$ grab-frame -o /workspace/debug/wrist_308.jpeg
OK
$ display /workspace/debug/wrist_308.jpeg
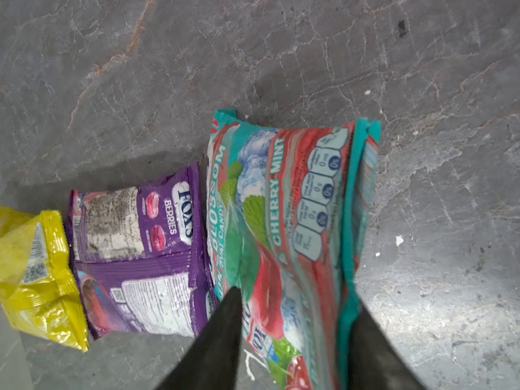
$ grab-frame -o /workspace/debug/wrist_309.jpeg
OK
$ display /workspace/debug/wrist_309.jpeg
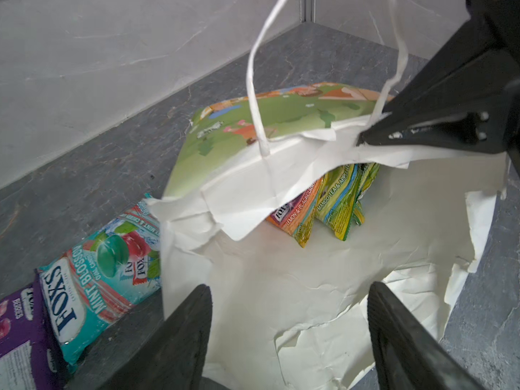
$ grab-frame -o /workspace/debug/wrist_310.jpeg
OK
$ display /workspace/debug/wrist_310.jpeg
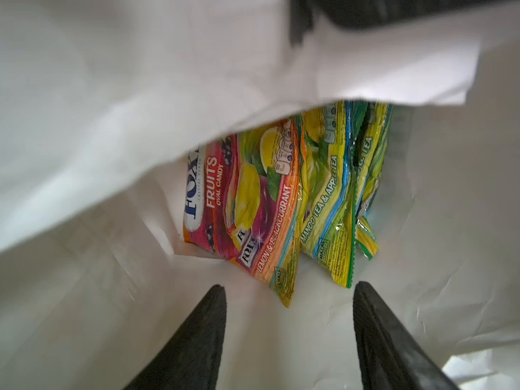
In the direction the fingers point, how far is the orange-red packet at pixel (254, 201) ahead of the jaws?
Approximately 94 millimetres.
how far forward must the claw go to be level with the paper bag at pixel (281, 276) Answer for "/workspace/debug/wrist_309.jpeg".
Approximately 126 millimetres.
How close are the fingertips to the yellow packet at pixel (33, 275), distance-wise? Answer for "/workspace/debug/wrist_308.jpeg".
Approximately 254 millimetres.
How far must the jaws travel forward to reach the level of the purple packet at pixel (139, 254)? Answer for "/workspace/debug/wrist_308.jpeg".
Approximately 75 millimetres.
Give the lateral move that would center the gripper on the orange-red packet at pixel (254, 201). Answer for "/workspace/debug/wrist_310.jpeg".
Left by 25 millimetres.
